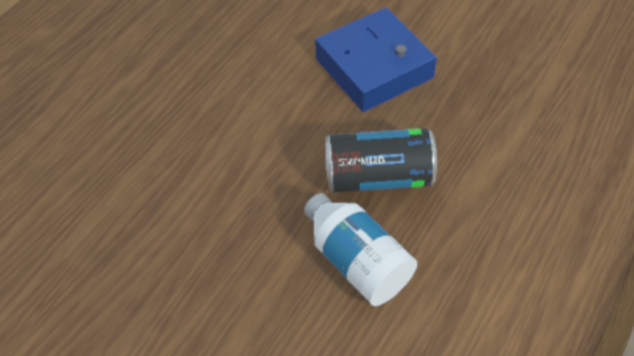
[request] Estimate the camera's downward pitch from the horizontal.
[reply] 53 degrees
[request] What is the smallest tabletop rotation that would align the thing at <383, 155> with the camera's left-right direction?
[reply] 3 degrees
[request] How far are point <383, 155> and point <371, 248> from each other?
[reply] 12.2 centimetres
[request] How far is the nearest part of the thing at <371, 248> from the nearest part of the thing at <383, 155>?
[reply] 1.5 centimetres
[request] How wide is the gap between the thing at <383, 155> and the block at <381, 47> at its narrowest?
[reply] 7.1 centimetres
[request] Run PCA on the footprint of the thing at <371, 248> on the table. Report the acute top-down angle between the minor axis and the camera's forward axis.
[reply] 51 degrees
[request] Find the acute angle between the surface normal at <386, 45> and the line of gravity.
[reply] 0 degrees
